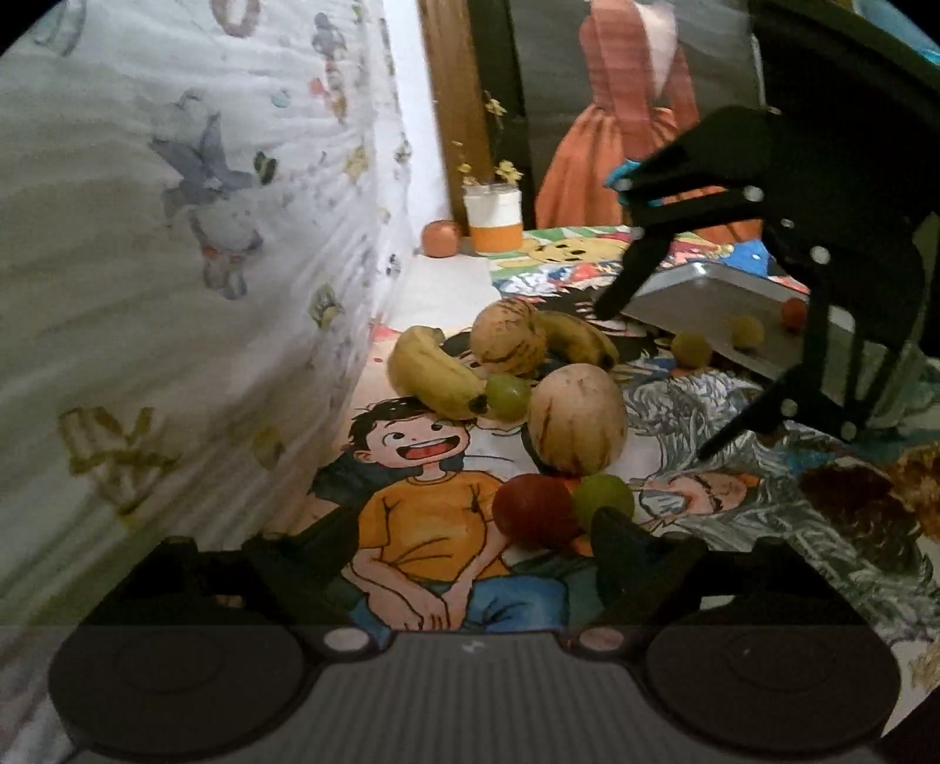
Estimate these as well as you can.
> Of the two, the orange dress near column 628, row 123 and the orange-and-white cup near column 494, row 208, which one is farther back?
orange dress
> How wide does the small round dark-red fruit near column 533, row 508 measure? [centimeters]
3.1
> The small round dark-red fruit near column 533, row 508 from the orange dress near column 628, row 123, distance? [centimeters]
92.5
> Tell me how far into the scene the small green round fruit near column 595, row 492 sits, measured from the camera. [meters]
0.167
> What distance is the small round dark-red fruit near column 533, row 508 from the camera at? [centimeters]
16.1
